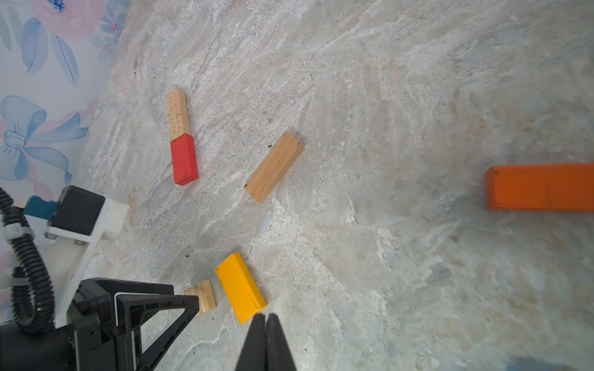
distance the red bar at (x=185, y=160) to the yellow block at (x=241, y=287): 17.0 cm
distance the point at (x=372, y=51) to the wood bar at (x=178, y=112): 25.7 cm
distance the point at (x=42, y=281) to the point at (x=422, y=299): 27.6 cm
distance the point at (x=486, y=111) to the point at (x=91, y=31): 67.1 cm
